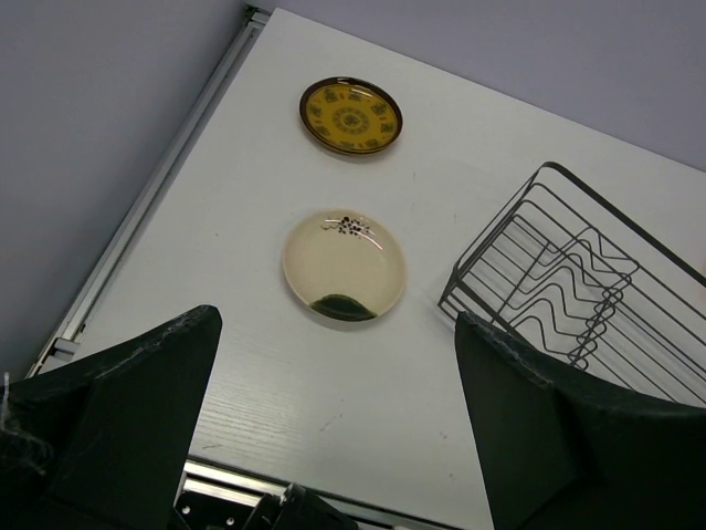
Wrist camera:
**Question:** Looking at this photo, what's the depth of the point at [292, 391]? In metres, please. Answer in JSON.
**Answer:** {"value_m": 0.45}

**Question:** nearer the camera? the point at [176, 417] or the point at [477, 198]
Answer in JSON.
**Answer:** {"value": "point at [176, 417]"}

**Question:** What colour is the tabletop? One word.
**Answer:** White

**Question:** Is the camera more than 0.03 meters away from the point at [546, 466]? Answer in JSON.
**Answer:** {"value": true}

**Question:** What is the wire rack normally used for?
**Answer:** It is normally used for holding dishes while they dry.

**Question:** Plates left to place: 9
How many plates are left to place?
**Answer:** 9 plates

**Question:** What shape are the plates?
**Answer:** The plates are round.

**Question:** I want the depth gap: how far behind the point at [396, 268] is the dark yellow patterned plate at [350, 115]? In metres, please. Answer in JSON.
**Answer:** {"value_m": 0.10}

